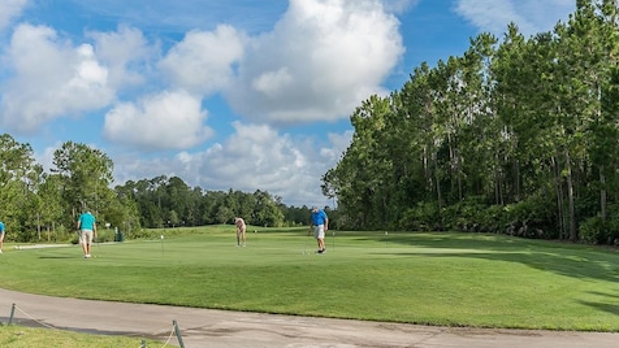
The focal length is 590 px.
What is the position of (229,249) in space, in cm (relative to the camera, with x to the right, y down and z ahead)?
(-415, 395, 3070)

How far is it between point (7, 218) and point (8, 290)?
6439cm

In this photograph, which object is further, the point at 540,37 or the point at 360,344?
the point at 540,37

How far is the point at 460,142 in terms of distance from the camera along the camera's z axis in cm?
7993

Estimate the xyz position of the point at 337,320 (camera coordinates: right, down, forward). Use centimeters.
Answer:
(67, 350, 1416)

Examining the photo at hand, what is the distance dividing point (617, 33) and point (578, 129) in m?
8.68

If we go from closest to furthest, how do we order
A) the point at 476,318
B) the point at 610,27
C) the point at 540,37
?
the point at 476,318
the point at 610,27
the point at 540,37

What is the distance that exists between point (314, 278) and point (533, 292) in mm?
6244

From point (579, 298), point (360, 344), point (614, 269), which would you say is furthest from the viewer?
point (614, 269)

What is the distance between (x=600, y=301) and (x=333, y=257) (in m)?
9.51

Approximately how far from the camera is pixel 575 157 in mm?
61480

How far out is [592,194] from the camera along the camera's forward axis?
57.4m

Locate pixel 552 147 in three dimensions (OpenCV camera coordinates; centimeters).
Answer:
(2262, -247, 5565)

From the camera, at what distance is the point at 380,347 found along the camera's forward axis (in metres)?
11.3

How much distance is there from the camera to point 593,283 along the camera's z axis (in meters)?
19.0

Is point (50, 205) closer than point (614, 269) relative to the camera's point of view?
No

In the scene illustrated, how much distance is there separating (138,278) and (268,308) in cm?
653

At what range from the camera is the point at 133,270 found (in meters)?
21.3

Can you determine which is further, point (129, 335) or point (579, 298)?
point (579, 298)

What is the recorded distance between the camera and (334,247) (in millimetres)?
32280

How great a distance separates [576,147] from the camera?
5394 cm

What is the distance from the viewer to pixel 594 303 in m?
15.9

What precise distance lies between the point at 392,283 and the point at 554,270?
23.1ft
